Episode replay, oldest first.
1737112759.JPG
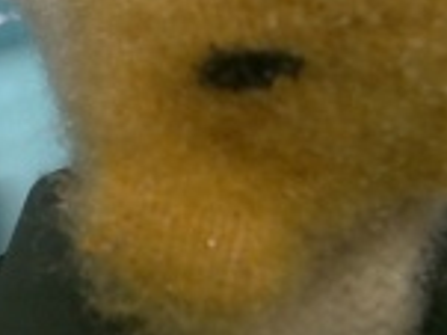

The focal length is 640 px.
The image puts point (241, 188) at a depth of 6.1 cm.
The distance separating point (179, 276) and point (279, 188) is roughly 1.2 cm.
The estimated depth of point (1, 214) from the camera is 26.7 cm.
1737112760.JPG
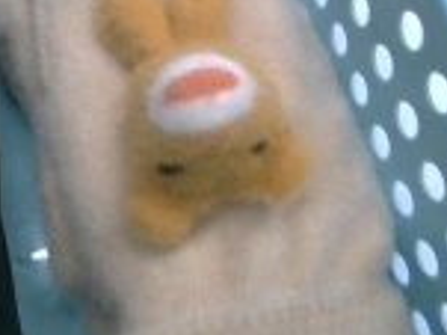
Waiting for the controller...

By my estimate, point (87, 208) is 15.2 cm from the camera.
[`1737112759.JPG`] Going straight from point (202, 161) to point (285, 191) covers 0.8 cm.
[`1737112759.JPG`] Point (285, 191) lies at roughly 6.1 cm from the camera.
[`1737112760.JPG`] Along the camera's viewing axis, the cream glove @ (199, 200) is 14.1 cm out.
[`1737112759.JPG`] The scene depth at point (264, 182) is 6.1 cm.
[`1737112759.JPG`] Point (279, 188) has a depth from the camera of 6.1 cm.
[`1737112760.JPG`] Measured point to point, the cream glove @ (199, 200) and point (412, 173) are 5.2 cm apart.
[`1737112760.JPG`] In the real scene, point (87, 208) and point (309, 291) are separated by 5.5 cm, point to point.
